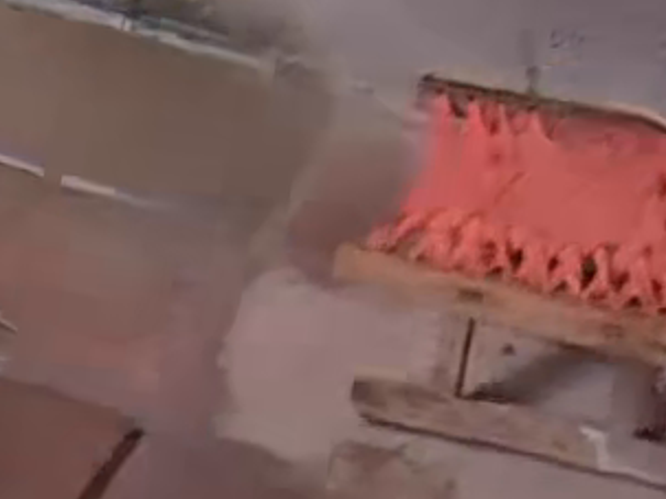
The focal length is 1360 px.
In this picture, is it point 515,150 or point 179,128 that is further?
point 179,128

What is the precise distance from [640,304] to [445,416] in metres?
0.200

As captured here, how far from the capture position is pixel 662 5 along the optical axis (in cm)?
116.5

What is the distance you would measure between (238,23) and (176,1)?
2.49 inches

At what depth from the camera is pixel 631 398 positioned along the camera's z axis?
3.417 ft

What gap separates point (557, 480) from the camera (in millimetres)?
1051

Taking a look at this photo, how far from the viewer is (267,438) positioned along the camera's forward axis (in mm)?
1069

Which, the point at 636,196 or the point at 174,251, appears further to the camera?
the point at 174,251

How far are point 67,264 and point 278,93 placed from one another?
26.8cm

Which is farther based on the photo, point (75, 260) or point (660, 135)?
point (75, 260)

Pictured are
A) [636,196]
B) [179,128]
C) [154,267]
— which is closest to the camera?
[636,196]

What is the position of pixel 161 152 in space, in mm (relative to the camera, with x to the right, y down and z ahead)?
(-172, -98, 1400)

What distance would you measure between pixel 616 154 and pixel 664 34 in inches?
8.43

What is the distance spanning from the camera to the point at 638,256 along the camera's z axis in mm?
964

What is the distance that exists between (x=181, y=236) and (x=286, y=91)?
0.594ft

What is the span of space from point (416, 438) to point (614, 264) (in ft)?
0.724

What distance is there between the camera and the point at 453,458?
1065 mm

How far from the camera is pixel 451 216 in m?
0.978

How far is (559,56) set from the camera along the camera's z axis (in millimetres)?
1219

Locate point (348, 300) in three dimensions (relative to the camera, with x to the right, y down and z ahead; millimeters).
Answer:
(13, 40, 1077)

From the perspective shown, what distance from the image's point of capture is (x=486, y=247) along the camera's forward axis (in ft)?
3.187

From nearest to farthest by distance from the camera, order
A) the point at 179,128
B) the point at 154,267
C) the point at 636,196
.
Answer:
the point at 636,196 → the point at 154,267 → the point at 179,128

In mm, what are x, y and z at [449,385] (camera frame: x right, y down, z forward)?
(92, 108, 1076)
